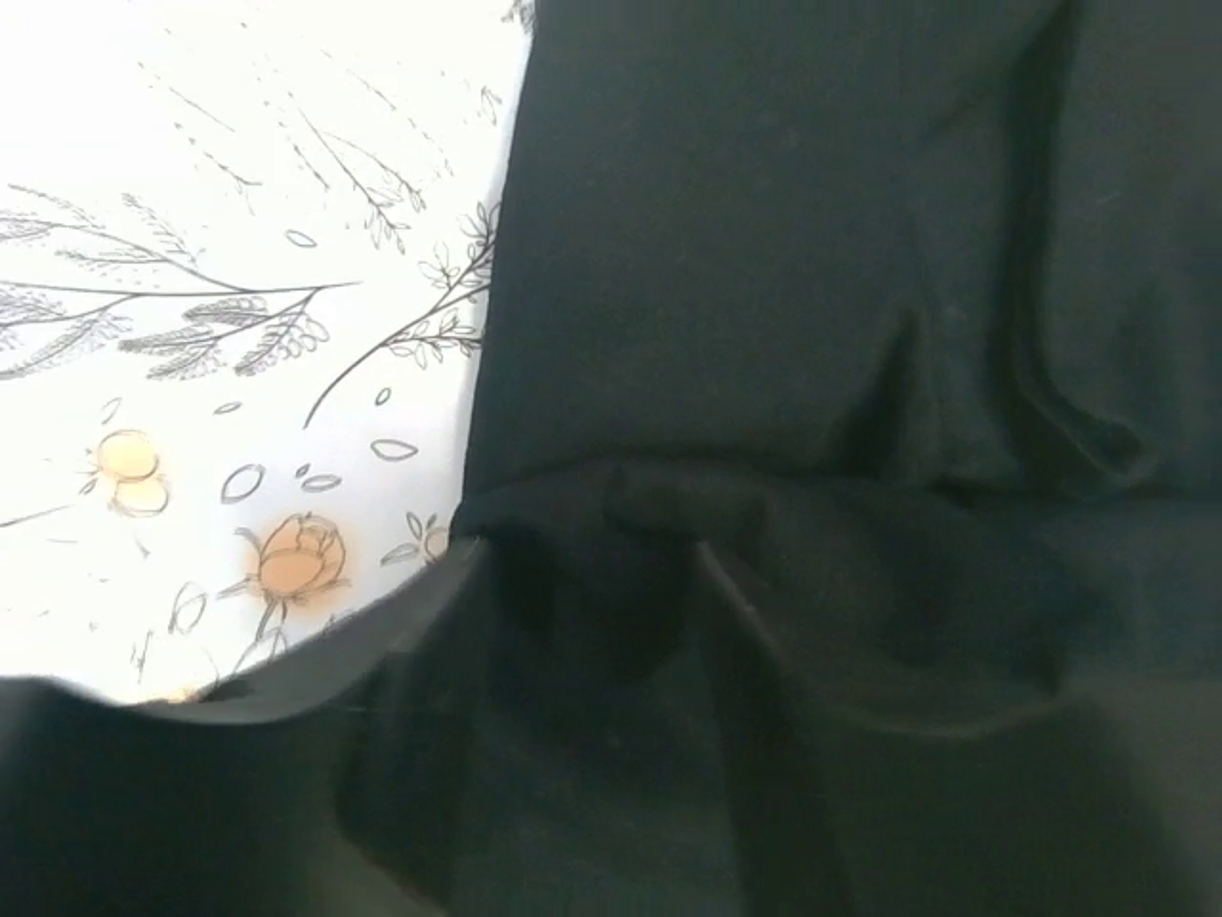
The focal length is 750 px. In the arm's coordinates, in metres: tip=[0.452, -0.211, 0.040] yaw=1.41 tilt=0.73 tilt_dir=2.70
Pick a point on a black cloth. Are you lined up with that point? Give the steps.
Black cloth: at (854, 310)
Where the gripper would land if lowered straight down: (578, 542)
Offset right in the picture ≈ 0.063 m
Offset up in the picture ≈ 0.049 m
Picture right, in the arm's axes = (cos(yaw), sin(yaw)) = (cos(1.41), sin(1.41)) = (0.160, 0.987)
Picture up, in the arm's axes = (-sin(yaw), cos(yaw)) = (-0.987, 0.160)
Move = offset right * picture right + offset up * picture up = 0.063 * (0.160, 0.987) + 0.049 * (-0.987, 0.160) = (-0.038, 0.070) m
Target = tip + move = (0.452, -0.211) + (-0.038, 0.070) = (0.414, -0.141) m
Distance to move = sqrt((-0.038)^2 + 0.070^2) = 0.080 m
Lined up (within 0.02 m)? 0.080 >= 0.02, so no
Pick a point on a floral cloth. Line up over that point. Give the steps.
Floral cloth: at (249, 190)
Where the gripper would land if lowered straight down: (578, 542)
Offset right in the picture ≈ -0.061 m
Offset up in the picture ≈ 0.070 m
Picture right, in the arm's axes = (cos(yaw), sin(yaw)) = (cos(1.41), sin(1.41)) = (0.160, 0.987)
Picture up, in the arm's axes = (-sin(yaw), cos(yaw)) = (-0.987, 0.160)
Move = offset right * picture right + offset up * picture up = -0.061 * (0.160, 0.987) + 0.070 * (-0.987, 0.160) = (-0.079, -0.049) m
Target = tip + move = (0.452, -0.211) + (-0.079, -0.049) = (0.373, -0.260) m
Distance to move = sqrt((-0.079)^2 + (-0.049)^2) = 0.093 m
Lined up before the move (within 0.02 m)? 0.093 >= 0.02, so no
